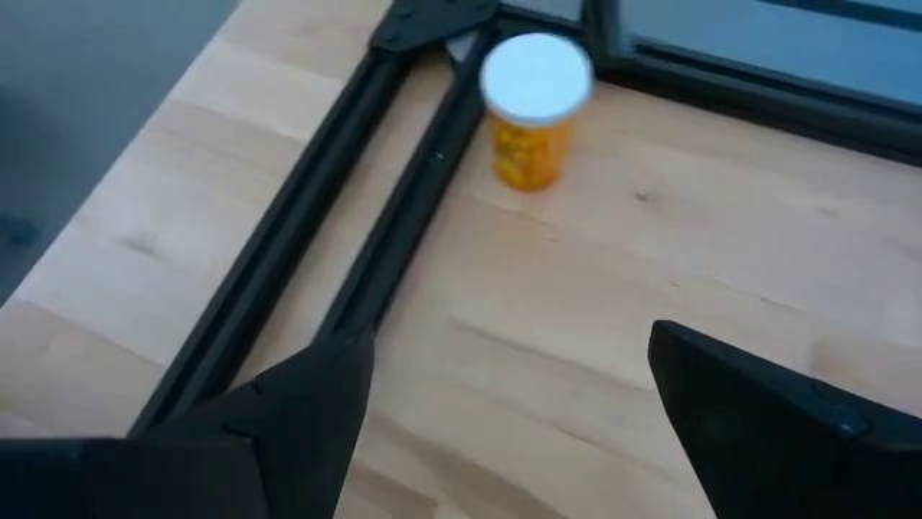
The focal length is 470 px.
> Measure how far the large orange bottle seen at (532, 111) sits above or below the gripper's centerline in the wrist view. In millimeters, please.
up 49 mm
> How far should the end effector advance along its axis to be level with the large orange bottle seen at (532, 111) (millimeters)?
108 mm
> For alignment with the large orange bottle seen at (532, 111), what lateral step should the arm take (millimeters)?
right 17 mm
